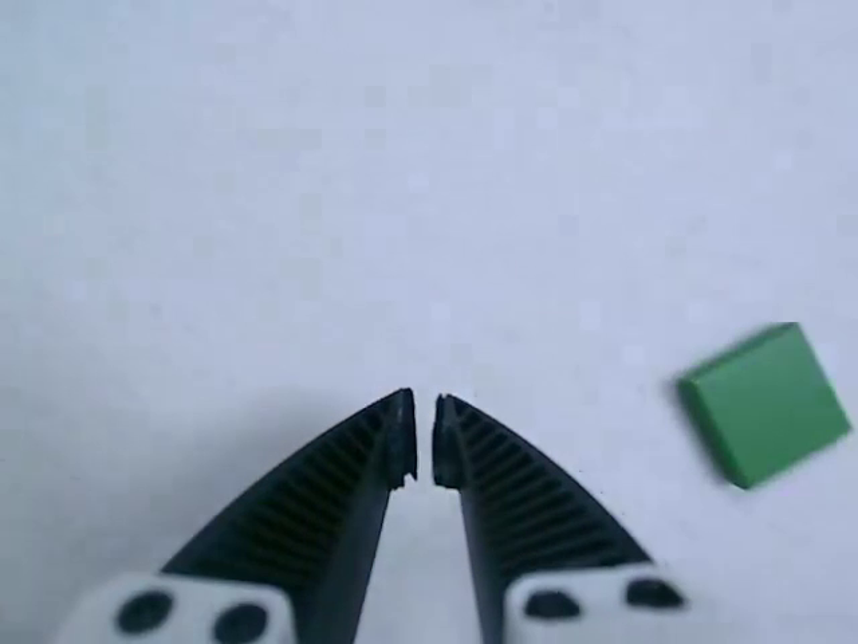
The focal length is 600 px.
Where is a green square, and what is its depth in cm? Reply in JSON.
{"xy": [764, 404], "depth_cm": 17.9}
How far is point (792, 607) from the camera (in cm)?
18.1
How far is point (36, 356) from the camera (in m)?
0.163
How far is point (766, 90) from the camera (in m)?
0.186
